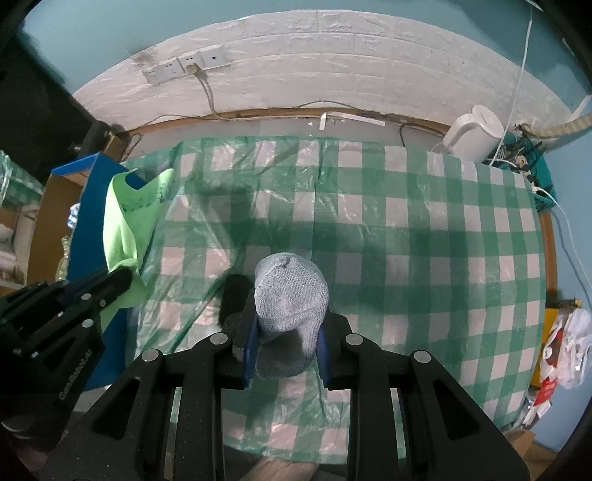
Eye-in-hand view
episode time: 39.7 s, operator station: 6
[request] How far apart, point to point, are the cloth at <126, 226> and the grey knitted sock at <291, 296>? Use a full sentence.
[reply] In the real scene, the cloth at <126, 226> and the grey knitted sock at <291, 296> are separated by 13.1 cm, point to point.
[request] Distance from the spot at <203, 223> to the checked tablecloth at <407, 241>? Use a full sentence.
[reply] Measured in 3D, the distance from the checked tablecloth at <407, 241> to the spot at <203, 223> is 24.7 cm.
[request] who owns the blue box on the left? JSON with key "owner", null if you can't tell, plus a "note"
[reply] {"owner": null, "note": "can't tell from the photo"}
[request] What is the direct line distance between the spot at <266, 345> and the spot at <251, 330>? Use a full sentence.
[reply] The direct distance between the spot at <266, 345> and the spot at <251, 330> works out to 1.9 cm.
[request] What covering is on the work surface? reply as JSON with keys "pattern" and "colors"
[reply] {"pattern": "checked", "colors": ["green", "white"]}
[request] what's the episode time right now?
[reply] 39.7 s
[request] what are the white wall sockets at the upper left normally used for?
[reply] plugging in electrical devices
